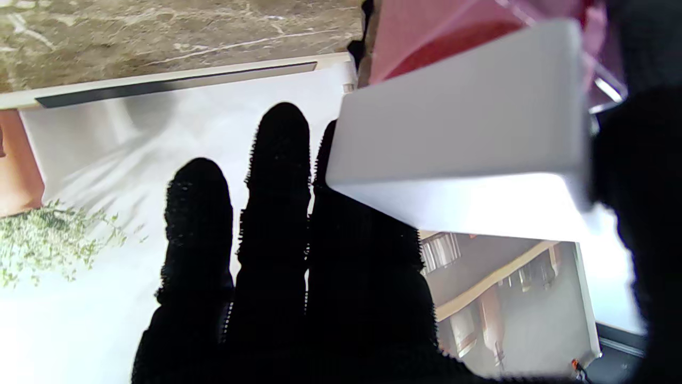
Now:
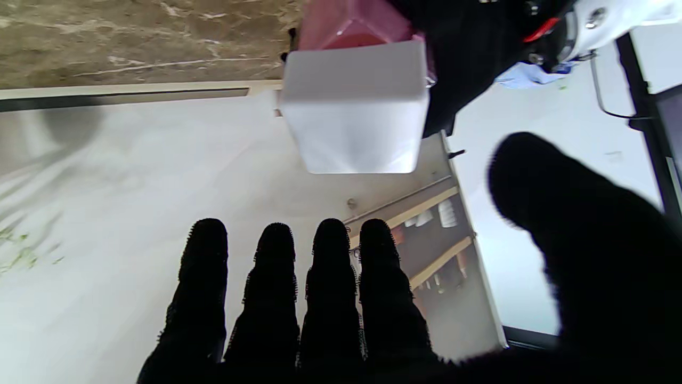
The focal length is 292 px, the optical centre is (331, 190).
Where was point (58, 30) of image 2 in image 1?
[121, 23]
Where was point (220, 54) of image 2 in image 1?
[285, 30]
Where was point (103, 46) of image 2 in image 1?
[166, 33]
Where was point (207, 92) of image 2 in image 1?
[274, 69]
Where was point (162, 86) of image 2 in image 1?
[229, 67]
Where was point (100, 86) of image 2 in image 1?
[171, 73]
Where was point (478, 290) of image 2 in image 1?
[571, 290]
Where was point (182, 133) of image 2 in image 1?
[250, 114]
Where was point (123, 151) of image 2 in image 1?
[196, 135]
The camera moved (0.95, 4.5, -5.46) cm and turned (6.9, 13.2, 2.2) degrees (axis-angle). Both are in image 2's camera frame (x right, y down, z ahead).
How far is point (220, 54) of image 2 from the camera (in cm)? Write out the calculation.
In image 1: (285, 30)
Lens distortion: small
Corrected for the turn = (285, 30) rotated by (-6.9, -13.2, -2.2) degrees = (211, 68)
Disparity in y = 68 - 54 = 14 px
Pixels from centre = 68 - 190 = -122 px
Depth = (focal length * move down - pixels from centre * move ahead) / disparity = (292 * 4.5 - (-122) * (-5.46)) / 14 = (1314 - 666.12) / 14 = 647.88 / 14 = 46.3 cm
